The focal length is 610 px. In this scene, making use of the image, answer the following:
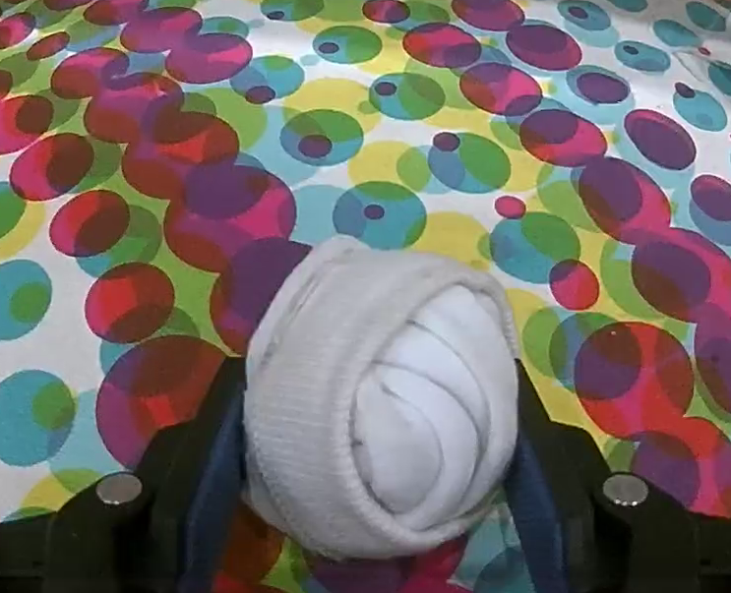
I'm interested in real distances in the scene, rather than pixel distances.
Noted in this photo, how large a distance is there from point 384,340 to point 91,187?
11.2 cm

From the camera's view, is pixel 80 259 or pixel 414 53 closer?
pixel 80 259

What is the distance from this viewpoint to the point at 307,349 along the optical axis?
0.315 feet

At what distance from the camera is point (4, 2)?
0.215m

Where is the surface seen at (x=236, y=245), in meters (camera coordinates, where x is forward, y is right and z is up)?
(0.153, -0.033, 0.013)

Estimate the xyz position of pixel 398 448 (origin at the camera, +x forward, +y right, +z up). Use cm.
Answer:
(8.9, 0.5, -2.3)

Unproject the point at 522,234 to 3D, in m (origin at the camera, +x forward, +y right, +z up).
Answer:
(0.158, 0.042, 0.016)

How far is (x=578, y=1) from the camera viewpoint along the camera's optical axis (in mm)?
228

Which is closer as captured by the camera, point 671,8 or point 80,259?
point 80,259

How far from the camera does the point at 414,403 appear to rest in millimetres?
91

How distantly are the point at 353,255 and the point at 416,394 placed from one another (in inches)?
1.15

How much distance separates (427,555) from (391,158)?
0.109 meters

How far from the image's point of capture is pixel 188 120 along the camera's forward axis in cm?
17.6

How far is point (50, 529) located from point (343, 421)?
0.045 m

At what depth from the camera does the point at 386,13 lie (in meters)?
0.213

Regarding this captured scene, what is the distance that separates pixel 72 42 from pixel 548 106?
0.583ft

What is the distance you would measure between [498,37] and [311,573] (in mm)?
191

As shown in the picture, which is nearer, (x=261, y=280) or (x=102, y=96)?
(x=261, y=280)

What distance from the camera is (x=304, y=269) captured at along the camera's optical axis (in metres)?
0.107

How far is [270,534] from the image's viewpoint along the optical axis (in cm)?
11.5

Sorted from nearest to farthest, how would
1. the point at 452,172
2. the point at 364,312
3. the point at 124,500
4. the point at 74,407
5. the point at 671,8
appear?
the point at 124,500 < the point at 364,312 < the point at 74,407 < the point at 452,172 < the point at 671,8

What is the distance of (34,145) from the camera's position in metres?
0.169

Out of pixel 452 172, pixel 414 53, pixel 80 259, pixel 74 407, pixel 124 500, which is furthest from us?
pixel 414 53
